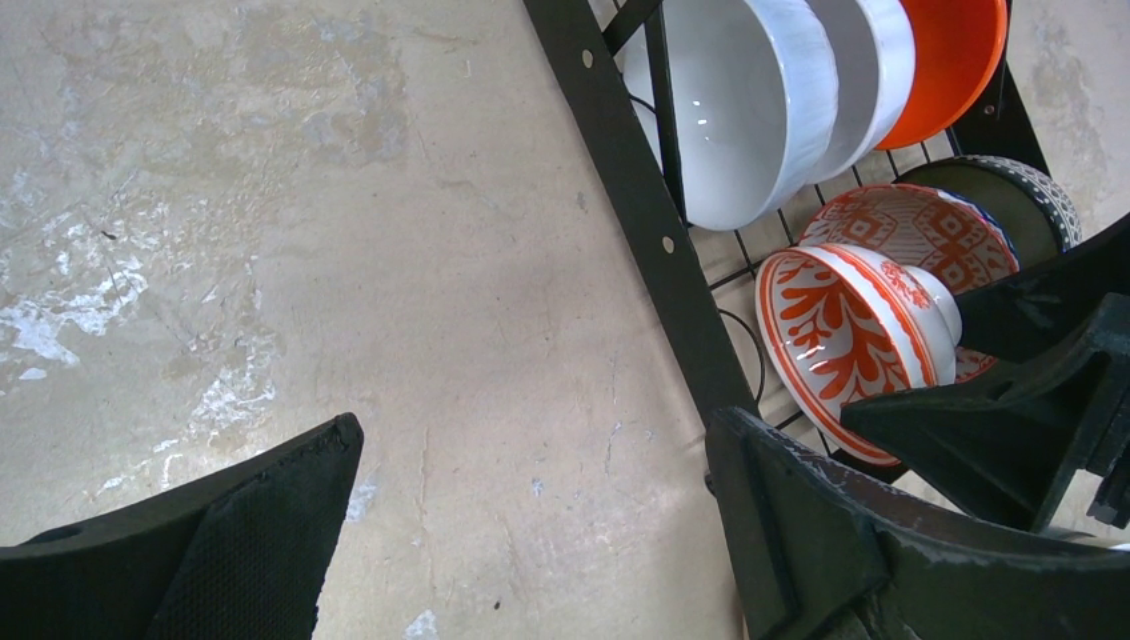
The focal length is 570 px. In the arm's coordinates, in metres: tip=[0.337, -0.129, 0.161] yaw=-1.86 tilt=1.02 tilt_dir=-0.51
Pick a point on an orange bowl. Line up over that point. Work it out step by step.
Orange bowl: pixel (958, 27)
Spot straight below the gripper: (454, 417)
Offset right in the image ≈ 0.245 m
Offset up in the image ≈ 0.207 m
Image right, in the arm's axes = (cos(yaw), sin(yaw)) = (cos(-1.86), sin(-1.86)) = (-0.285, -0.958)
Image up, in the arm's axes = (-sin(yaw), cos(yaw)) = (0.958, -0.285)
Move = offset right · image right + offset up · image up = 0.245 · (-0.285, -0.958) + 0.207 · (0.958, -0.285) = (0.128, -0.294) m
New position = tip + move = (0.337, -0.129) + (0.128, -0.294) = (0.465, -0.423) m
Distance to move = √(0.128² + (-0.294)²) = 0.321 m
Lined up before moving (within 0.02 m)? 0.321 ≥ 0.02, so no
